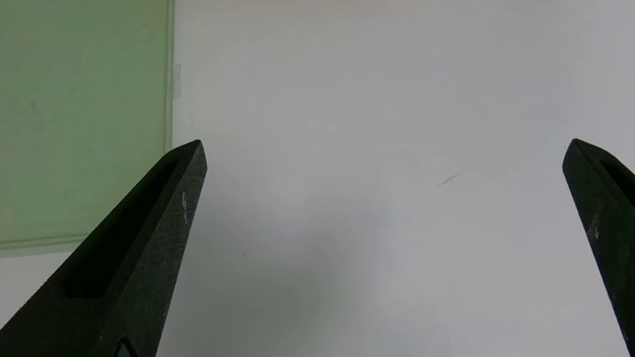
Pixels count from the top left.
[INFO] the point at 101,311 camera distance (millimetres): 73
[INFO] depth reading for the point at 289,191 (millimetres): 337
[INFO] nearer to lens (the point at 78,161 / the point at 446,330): point at 446,330
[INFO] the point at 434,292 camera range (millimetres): 308
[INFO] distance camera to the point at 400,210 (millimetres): 329
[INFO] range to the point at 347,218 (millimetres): 328
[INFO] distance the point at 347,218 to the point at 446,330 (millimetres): 98
